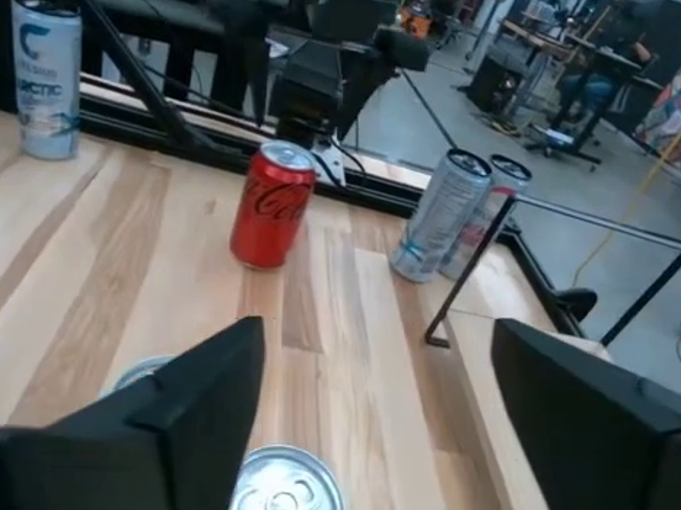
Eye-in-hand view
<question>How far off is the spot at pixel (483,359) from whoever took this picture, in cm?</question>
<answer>Seen from the camera, the spot at pixel (483,359) lies at a depth of 43.3 cm.</answer>
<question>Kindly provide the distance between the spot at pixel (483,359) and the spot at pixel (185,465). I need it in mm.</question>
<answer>distance from the spot at pixel (483,359) to the spot at pixel (185,465) is roughly 403 mm</answer>
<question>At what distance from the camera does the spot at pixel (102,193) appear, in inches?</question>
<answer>In this image, the depth of the spot at pixel (102,193) is roughly 19.8 in.</answer>
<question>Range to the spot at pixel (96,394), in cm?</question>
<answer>Along the camera's viewing axis, the spot at pixel (96,394) is 32.8 cm out.</answer>
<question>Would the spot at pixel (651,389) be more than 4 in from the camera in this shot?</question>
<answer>no</answer>
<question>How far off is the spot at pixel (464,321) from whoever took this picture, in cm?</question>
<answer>The range from the camera to the spot at pixel (464,321) is 46.9 cm.</answer>
